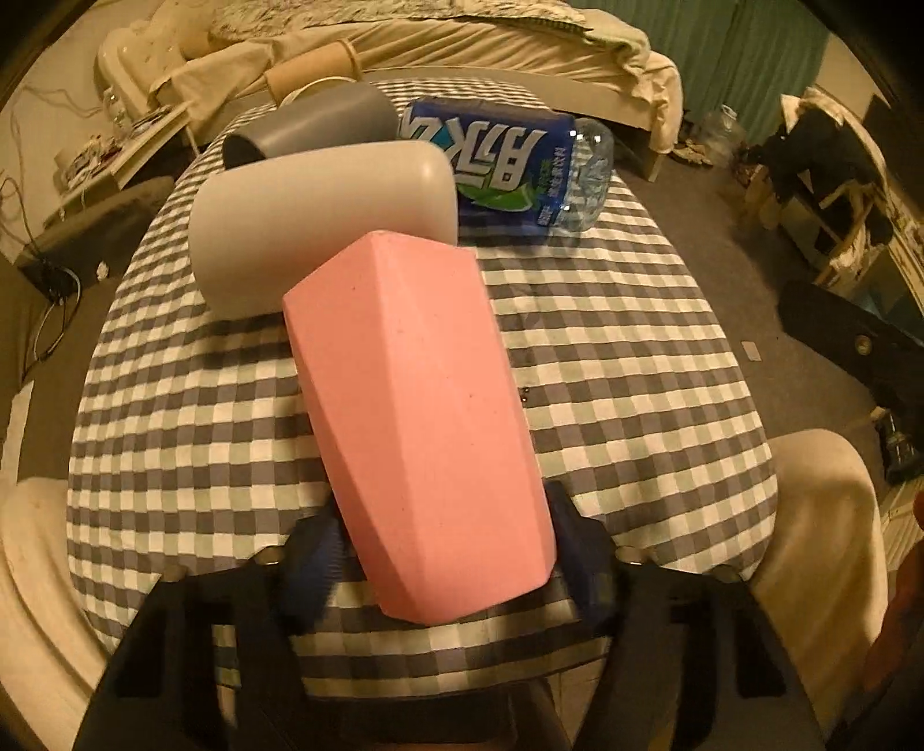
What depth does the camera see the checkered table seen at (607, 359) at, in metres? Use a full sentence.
The depth of the checkered table seen at (607, 359) is 0.151 metres.

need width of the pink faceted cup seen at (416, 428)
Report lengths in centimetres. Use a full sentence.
A gripper closing on the pink faceted cup seen at (416, 428) needs an opening of about 5.5 centimetres.

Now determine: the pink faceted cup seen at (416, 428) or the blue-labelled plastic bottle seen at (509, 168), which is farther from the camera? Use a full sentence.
Comparing the pink faceted cup seen at (416, 428) with the blue-labelled plastic bottle seen at (509, 168), the object at greater depth is the blue-labelled plastic bottle.

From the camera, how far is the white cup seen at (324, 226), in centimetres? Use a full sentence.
In camera coordinates, the white cup seen at (324, 226) has a depth of 10.9 centimetres.

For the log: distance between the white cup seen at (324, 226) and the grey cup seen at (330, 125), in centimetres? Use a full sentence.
The real-world distance between the white cup seen at (324, 226) and the grey cup seen at (330, 125) is approximately 10.6 centimetres.

